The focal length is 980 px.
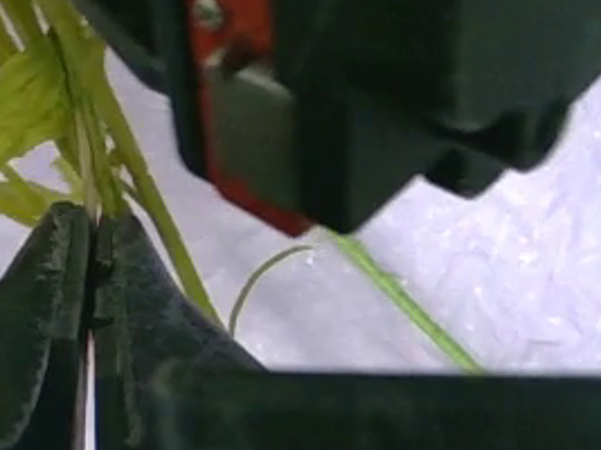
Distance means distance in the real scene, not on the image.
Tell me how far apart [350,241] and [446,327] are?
0.046 metres

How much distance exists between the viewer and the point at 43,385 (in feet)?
0.263

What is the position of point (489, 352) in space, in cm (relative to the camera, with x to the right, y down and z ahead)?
(6.5, 4.4, 37.6)

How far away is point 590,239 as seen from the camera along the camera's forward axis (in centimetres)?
37.7

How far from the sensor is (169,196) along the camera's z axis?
36.0 cm

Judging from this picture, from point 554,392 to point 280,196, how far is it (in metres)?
0.026

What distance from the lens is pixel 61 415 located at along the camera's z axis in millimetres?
83

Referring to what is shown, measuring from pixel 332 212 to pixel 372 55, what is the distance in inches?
0.48

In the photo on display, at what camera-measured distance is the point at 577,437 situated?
37mm

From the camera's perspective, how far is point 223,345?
0.306 feet

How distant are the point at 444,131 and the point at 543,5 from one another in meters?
0.011

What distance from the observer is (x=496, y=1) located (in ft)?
0.152

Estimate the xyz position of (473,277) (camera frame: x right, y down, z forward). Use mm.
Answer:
(60, 18, 373)

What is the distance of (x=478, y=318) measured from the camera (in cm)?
37.4

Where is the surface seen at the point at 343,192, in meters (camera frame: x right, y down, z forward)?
(0.002, -0.002, 0.057)

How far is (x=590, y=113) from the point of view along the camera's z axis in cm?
37.2
